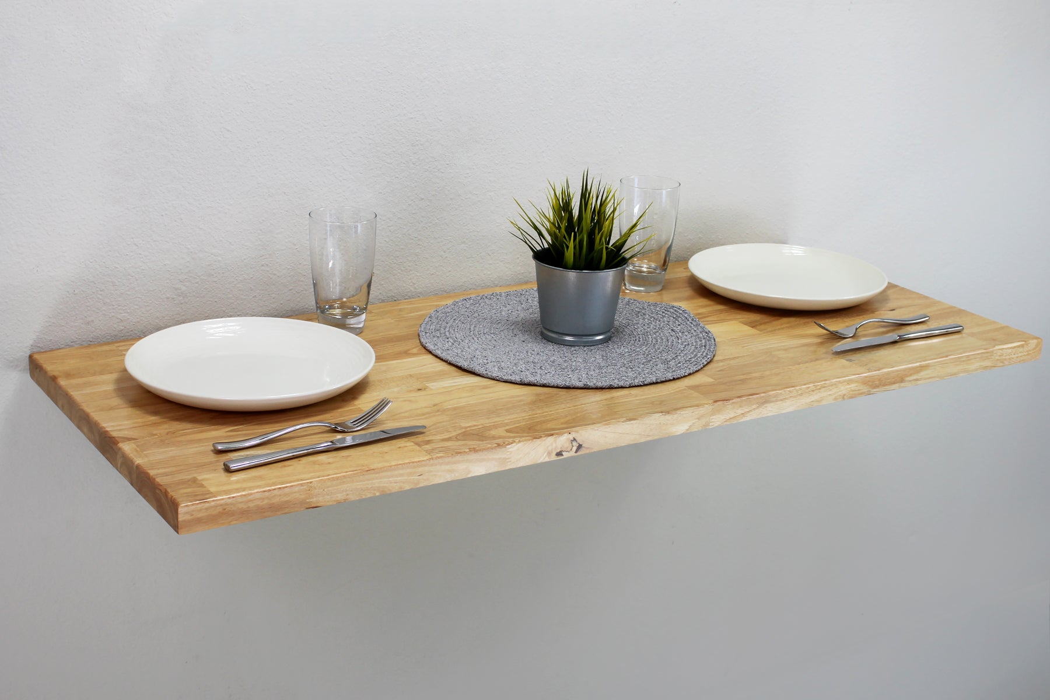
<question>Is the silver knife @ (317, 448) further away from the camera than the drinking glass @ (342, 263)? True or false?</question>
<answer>False</answer>
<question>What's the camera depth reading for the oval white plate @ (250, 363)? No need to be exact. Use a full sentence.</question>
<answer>The oval white plate @ (250, 363) appears at a camera distance of 155 cm.</answer>
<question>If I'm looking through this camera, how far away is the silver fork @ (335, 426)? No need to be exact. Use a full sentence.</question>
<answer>The distance between the camera and the silver fork @ (335, 426) comes out to 143 cm.</answer>
